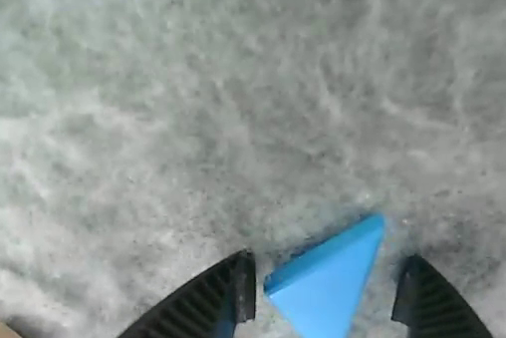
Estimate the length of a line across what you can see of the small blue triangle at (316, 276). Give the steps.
Real span ≈ 2.1 cm
Edges: (284, 264), (362, 293)
Span in pixels = √((362 - 284)² + (293 - 264)²) = 83 px
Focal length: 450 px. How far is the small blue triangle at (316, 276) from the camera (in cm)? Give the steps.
Distance from the camera = focal length × real span / span in pixels = 450 × 2.1 / 83 = 11.4 cm
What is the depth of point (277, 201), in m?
0.112
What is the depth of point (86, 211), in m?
0.116
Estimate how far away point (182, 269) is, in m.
0.122
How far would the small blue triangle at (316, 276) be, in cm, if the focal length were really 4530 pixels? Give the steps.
Distance from the camera = focal length × real span / span in pixels = 4530 × 2.1 / 83 = 114.6 cm
